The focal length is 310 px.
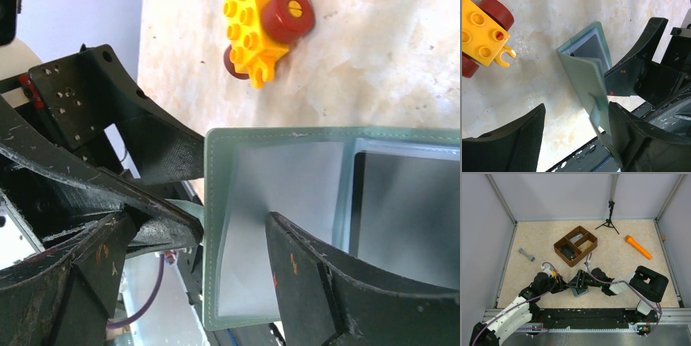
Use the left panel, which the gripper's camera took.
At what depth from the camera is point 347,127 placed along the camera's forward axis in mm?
154

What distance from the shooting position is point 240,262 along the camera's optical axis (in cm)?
15.4

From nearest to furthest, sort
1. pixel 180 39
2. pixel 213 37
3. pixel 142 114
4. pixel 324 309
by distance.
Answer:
1. pixel 324 309
2. pixel 142 114
3. pixel 213 37
4. pixel 180 39

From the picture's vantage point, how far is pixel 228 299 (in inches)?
6.23

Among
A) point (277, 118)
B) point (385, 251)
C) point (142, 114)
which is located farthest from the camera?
point (277, 118)

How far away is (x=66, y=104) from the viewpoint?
0.575ft

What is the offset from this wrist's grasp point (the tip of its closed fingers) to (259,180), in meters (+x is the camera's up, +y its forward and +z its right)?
(0.018, -0.004, 0.030)

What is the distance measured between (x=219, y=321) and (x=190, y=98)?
0.242 meters

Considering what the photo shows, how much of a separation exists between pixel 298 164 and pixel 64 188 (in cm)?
10.9

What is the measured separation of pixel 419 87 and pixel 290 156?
58 millimetres

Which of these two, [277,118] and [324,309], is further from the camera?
[277,118]

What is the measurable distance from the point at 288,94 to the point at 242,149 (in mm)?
82

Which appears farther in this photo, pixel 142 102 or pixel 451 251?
pixel 142 102

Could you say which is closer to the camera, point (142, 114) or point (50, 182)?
point (50, 182)

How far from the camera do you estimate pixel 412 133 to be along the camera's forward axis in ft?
0.448

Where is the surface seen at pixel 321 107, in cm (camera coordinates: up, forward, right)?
(3.7, 18.0, 5.1)

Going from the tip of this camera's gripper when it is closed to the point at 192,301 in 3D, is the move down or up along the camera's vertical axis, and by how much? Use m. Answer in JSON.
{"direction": "down", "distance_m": 0.129}

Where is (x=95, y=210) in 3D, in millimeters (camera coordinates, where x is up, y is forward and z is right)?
(-18, 141, -63)

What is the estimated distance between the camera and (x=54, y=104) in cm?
16.8

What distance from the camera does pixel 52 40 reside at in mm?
496

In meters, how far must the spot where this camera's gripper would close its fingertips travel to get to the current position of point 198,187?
0.200

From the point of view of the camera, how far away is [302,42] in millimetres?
187

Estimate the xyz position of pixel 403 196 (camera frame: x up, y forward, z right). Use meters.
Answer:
(-0.010, 0.142, 0.076)

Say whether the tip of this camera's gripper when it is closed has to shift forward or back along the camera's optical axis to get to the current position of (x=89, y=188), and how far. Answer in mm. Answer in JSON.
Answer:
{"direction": "back", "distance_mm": 18}

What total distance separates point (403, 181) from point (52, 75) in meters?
0.189

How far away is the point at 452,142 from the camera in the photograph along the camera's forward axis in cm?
12.4

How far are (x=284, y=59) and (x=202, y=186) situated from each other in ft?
0.567
